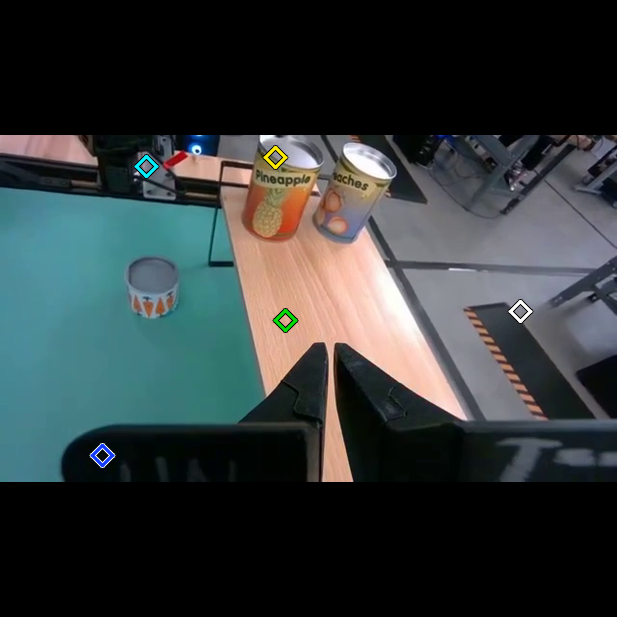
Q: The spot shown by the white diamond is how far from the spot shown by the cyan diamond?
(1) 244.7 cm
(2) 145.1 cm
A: 1
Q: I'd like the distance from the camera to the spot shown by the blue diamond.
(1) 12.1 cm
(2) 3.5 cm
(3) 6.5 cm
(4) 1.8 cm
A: 2
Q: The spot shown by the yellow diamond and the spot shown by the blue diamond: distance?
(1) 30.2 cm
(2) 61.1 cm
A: 1
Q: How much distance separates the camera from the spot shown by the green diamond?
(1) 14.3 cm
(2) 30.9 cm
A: 2
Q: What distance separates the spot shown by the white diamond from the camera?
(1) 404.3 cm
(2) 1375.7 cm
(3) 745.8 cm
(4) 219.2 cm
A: 4
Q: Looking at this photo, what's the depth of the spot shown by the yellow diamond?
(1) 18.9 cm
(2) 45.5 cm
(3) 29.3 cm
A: 3
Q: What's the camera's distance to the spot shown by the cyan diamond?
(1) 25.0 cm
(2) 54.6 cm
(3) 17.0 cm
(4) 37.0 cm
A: 2
